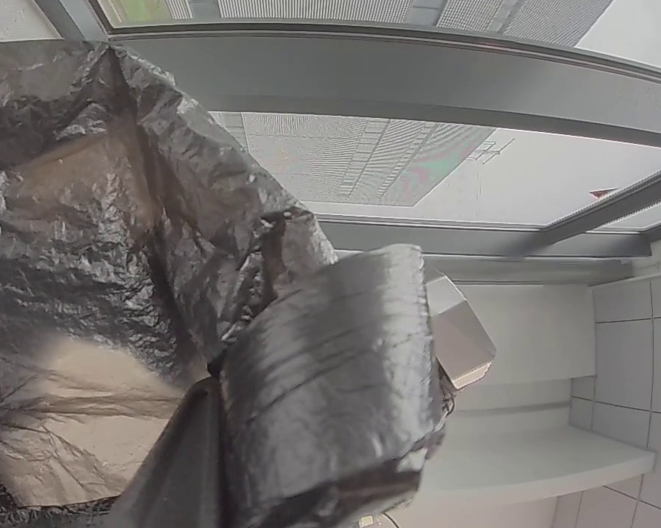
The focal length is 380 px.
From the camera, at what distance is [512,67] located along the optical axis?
0.717m

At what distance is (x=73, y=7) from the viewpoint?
0.461 metres

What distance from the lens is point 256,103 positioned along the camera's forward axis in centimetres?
66.2

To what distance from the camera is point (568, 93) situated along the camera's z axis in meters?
0.732

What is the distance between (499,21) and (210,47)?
58.0 centimetres

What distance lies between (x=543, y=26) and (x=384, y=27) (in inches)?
13.23

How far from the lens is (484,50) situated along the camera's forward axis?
71.1cm

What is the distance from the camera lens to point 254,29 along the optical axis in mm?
648

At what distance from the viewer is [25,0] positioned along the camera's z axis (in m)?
0.382

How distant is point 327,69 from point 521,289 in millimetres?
2612

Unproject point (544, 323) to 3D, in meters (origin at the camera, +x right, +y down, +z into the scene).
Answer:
(1.570, 0.471, 2.811)

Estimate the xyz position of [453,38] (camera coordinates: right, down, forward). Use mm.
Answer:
(270, -432, 701)

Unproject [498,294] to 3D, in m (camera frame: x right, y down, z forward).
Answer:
(1.195, 0.236, 2.779)

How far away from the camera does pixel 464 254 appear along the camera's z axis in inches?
96.36

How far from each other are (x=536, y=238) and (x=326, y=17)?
210.3cm

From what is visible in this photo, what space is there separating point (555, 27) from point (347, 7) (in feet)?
1.447

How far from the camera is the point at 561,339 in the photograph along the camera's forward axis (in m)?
2.827

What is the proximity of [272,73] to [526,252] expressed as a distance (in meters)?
2.267
